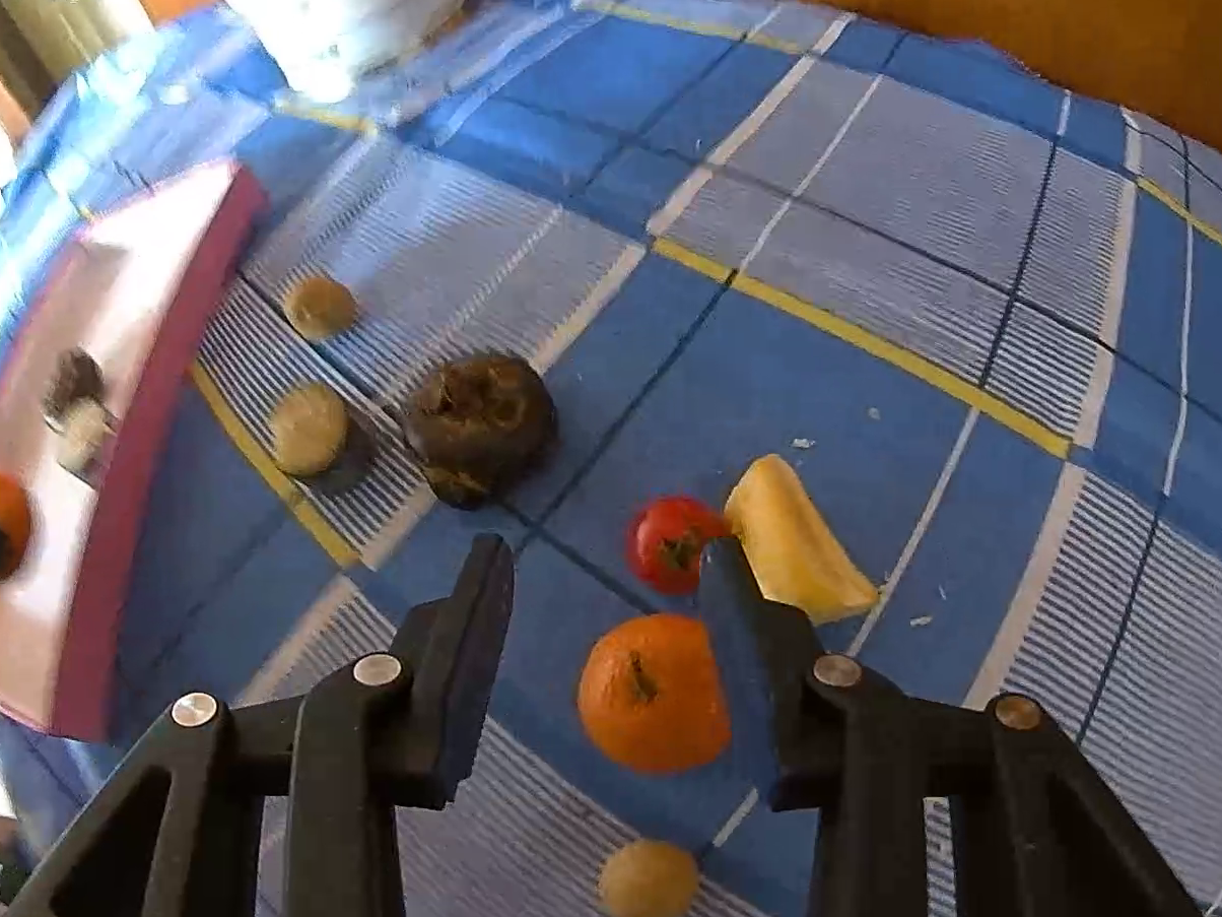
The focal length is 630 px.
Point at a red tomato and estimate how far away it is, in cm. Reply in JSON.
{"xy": [666, 538], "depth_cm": 15.1}
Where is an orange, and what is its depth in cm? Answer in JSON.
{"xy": [649, 685], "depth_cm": 12.3}
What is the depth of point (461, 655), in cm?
7.9
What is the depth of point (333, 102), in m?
0.354
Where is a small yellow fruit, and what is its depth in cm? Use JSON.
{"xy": [649, 882], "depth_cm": 10.9}
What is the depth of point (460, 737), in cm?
7.0
